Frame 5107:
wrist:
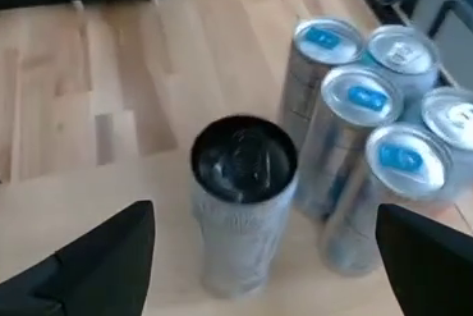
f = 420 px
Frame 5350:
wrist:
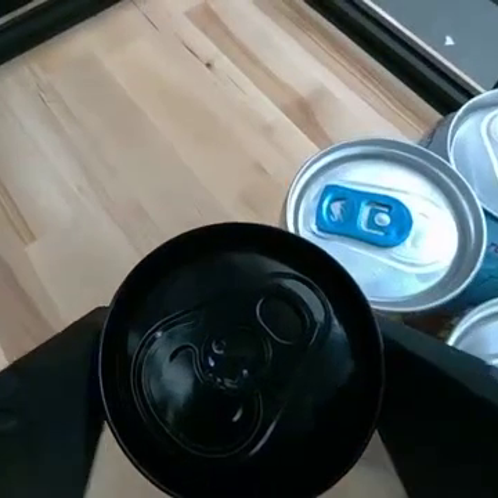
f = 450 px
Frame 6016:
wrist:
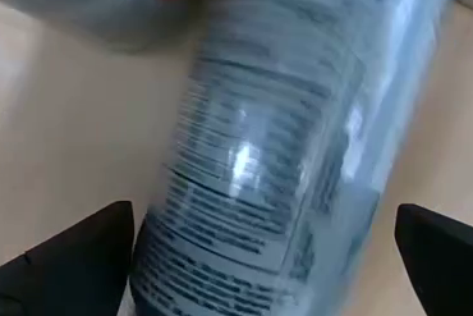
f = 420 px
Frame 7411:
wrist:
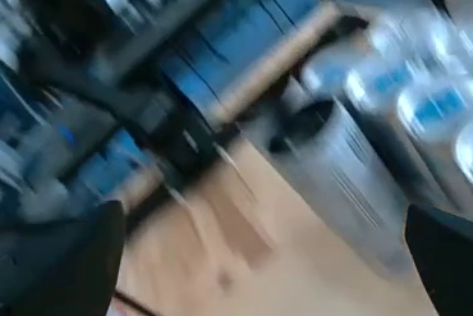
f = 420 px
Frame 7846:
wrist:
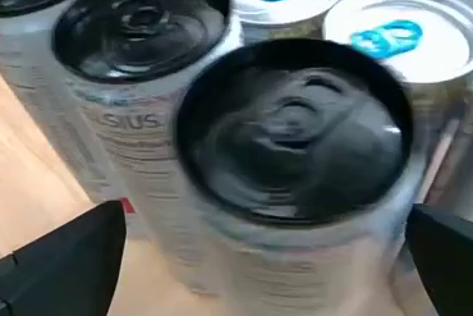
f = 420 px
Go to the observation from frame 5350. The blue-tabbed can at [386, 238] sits 4.4 cm from the gripper's fingertips.
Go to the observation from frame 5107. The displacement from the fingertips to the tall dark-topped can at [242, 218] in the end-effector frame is 0.8 cm to the left, 5.0 cm down and 8.5 cm forward.
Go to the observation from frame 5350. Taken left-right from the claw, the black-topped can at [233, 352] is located 0.5 cm to the left.
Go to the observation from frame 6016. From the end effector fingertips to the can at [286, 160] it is 3.3 cm.
